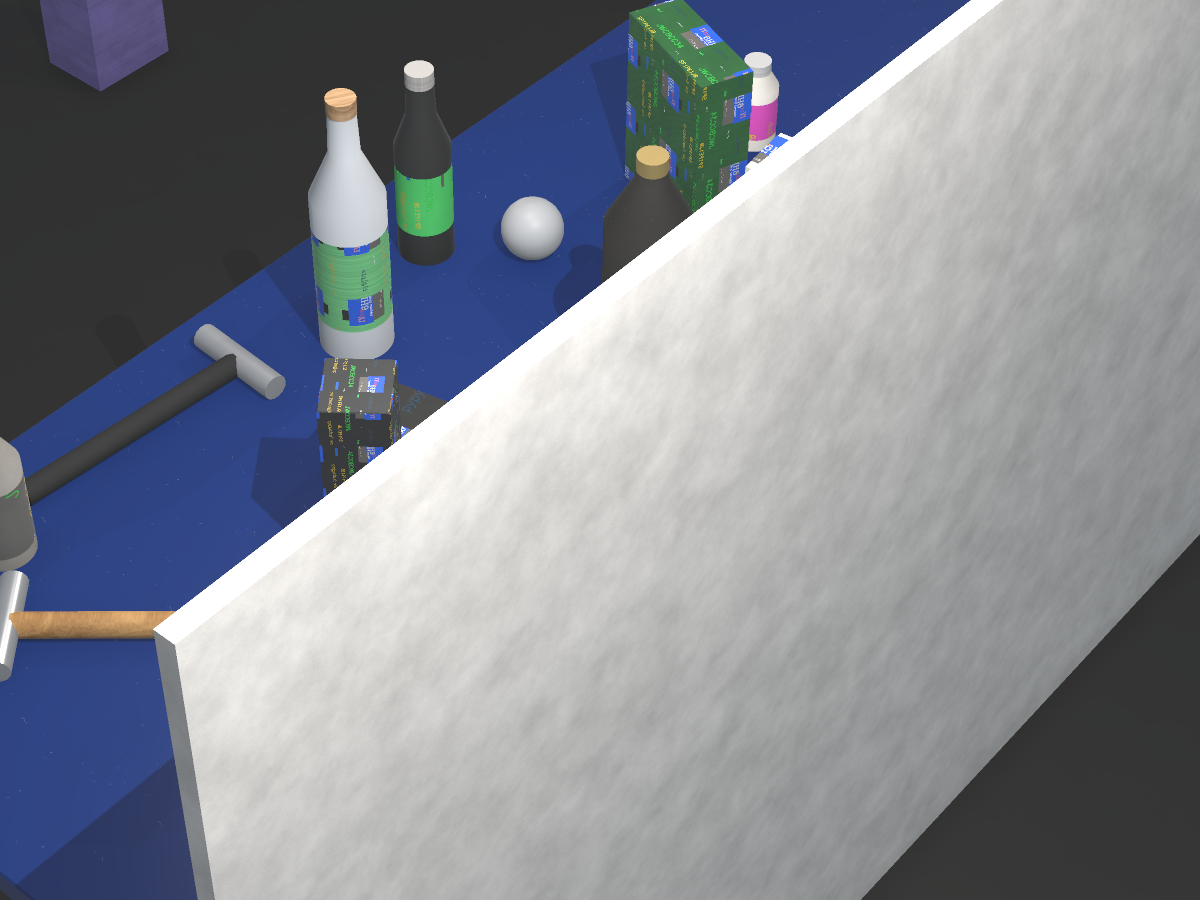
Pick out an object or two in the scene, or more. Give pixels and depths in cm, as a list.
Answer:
- bottle [350,241]: 242.3 cm

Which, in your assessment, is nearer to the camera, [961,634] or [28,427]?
[961,634]

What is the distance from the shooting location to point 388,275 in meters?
2.489

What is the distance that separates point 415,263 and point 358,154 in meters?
0.270

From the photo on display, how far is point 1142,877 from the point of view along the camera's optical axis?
9.855 feet

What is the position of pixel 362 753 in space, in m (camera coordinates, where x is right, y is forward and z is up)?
(-0.174, 1.834, -0.222)

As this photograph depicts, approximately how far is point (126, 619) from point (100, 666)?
48mm

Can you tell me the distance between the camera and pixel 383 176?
3947 millimetres

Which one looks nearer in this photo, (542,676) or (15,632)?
(542,676)

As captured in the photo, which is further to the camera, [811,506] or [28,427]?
[28,427]

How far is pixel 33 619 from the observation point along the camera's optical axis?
2.245 meters

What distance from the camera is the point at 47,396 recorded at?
357.5 cm

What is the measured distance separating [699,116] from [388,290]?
0.362 meters

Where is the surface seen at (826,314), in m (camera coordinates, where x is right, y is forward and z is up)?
(0.191, 2.115, 0.114)

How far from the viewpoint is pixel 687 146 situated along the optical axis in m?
2.588

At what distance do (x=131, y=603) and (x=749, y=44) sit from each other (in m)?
1.076

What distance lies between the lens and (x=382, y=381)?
220.4 centimetres

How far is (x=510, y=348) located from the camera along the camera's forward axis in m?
2.551
